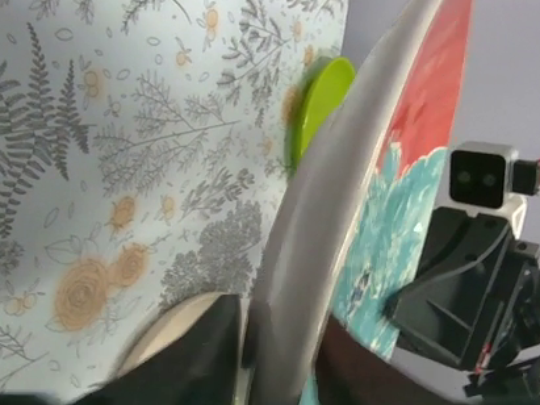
[request] Report the depth value at point (x=78, y=158). Use meters. Tell me briefly.
[reply] Depth: 0.282 m.
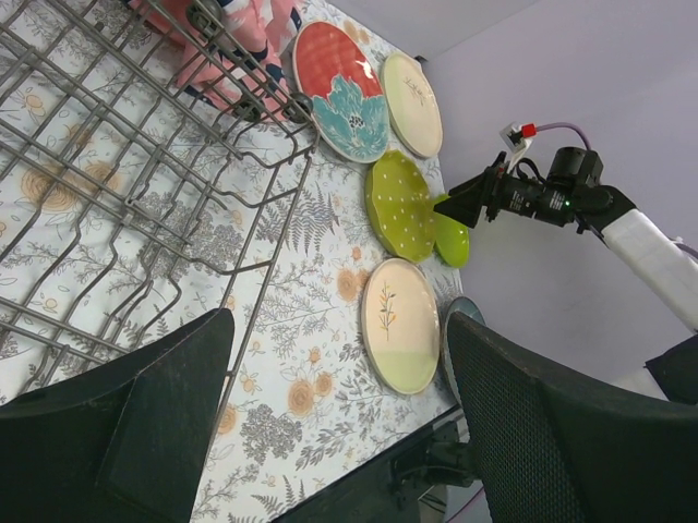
[request] Report the depth value at point (x=326, y=490). Use meters. Tell me briefly.
[reply] Depth: 0.502 m.
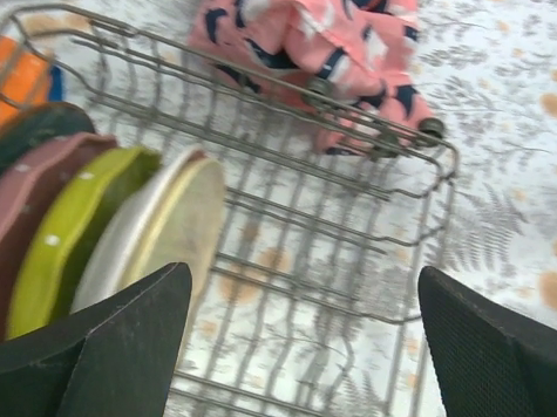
[request] Report the depth value at point (x=474, y=38). Use meters. Tell me briefly.
[reply] Depth: 0.631 m.
